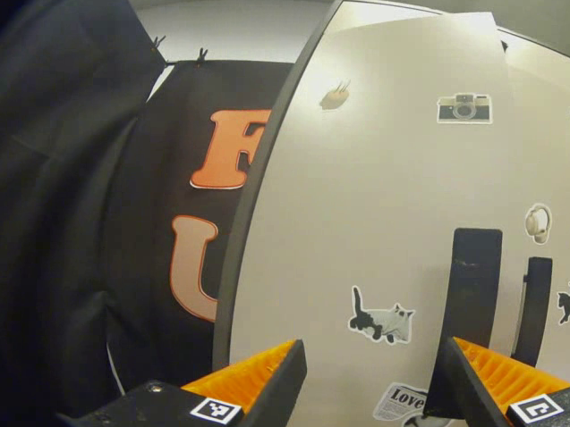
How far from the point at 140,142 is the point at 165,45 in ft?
1.892

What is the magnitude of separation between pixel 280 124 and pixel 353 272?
0.196 metres

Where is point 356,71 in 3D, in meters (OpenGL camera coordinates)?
(0.075, 0.197, -0.301)

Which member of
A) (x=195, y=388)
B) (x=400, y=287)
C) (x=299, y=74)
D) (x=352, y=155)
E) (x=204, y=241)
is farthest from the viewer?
(x=204, y=241)

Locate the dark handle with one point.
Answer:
(469, 307)

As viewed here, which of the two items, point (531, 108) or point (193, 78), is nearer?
point (531, 108)

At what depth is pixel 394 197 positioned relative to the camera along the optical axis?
0.794 feet

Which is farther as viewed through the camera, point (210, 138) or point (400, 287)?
point (210, 138)

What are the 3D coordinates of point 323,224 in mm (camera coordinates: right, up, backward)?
(35, -12, -261)

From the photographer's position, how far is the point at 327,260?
0.825 ft

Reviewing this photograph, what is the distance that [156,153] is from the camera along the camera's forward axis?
0.820m

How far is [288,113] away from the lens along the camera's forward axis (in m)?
0.311

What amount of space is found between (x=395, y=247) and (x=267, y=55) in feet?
3.639

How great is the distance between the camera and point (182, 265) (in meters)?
0.772

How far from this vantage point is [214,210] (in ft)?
2.582

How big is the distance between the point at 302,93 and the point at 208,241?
22.38 inches

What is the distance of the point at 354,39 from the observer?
0.324 m

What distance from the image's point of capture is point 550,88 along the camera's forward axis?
0.249 m
